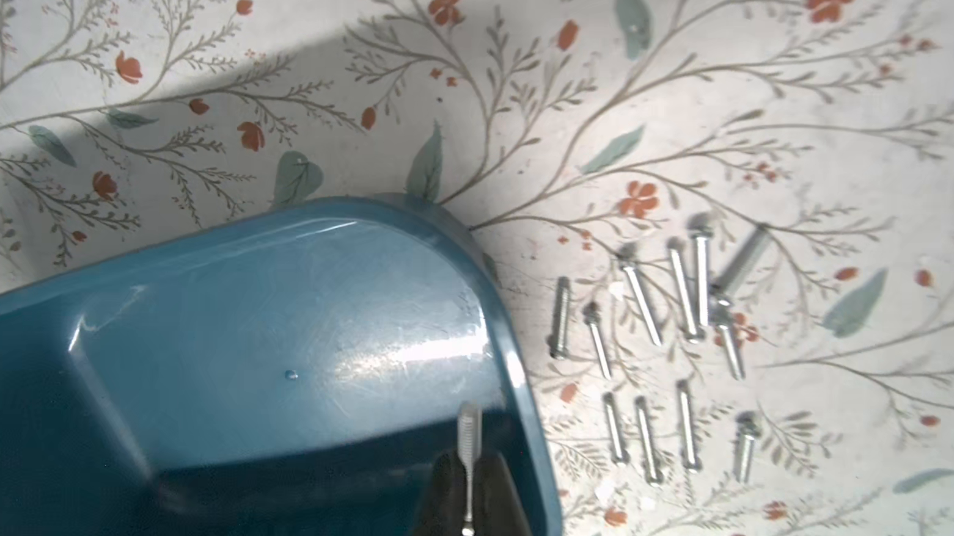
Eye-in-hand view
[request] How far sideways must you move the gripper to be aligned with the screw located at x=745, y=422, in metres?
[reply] 0.130 to the right
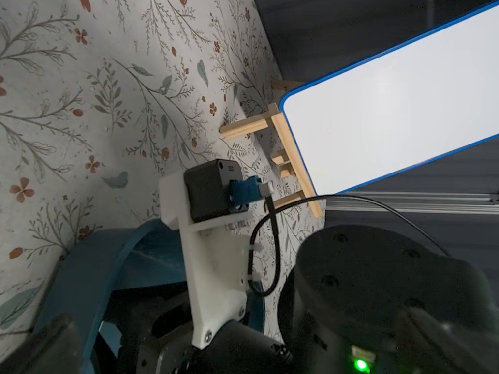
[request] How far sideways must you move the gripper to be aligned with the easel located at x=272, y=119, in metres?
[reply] 0.047 to the right
